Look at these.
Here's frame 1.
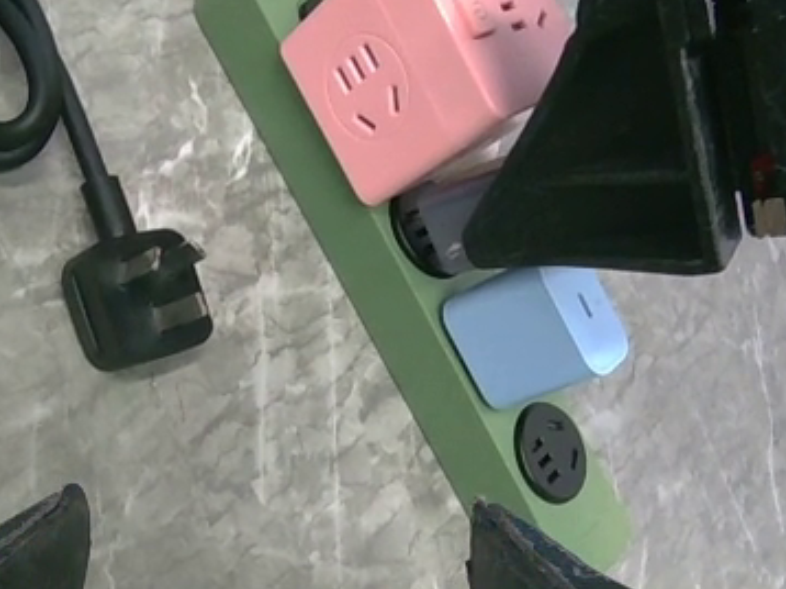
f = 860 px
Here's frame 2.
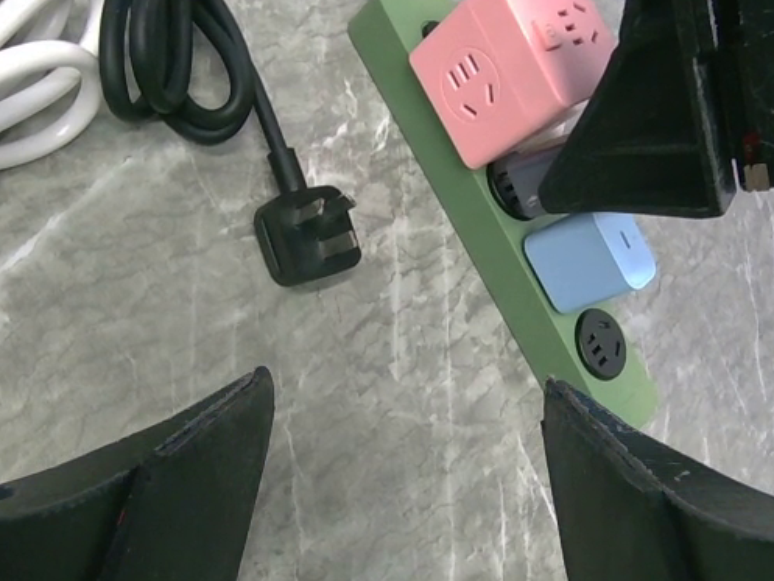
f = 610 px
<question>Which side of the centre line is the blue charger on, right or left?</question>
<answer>right</answer>
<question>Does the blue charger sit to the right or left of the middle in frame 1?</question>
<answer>right</answer>
